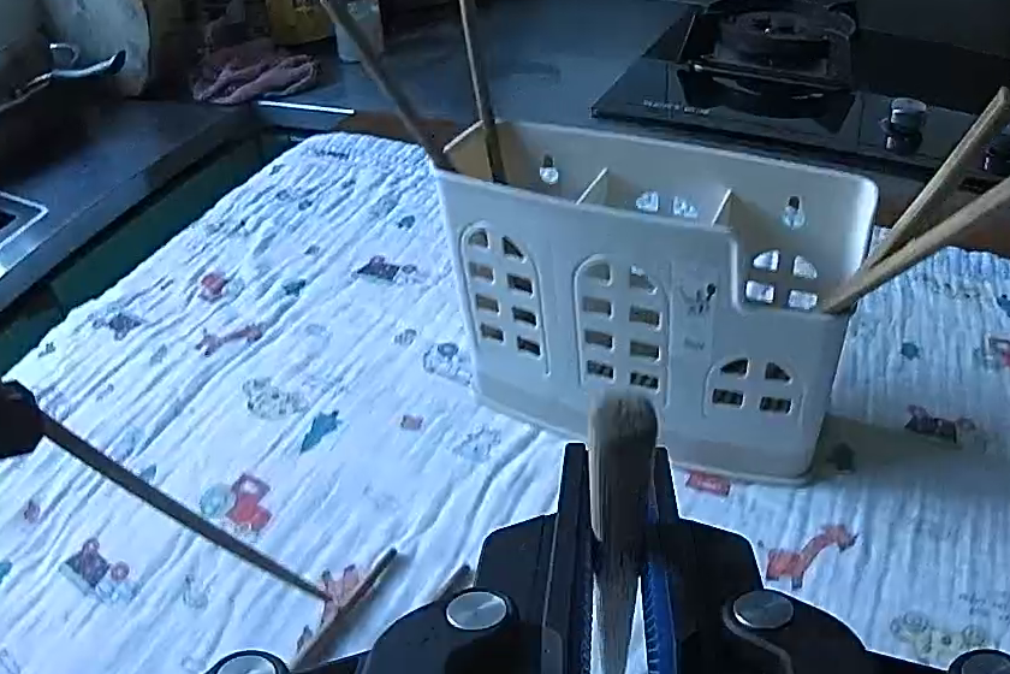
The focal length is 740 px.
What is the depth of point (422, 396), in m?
0.41
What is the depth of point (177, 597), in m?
0.29
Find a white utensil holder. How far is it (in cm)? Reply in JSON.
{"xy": [664, 271], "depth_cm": 30.2}
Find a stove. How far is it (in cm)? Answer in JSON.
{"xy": [758, 70], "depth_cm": 80.9}
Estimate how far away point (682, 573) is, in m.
0.09
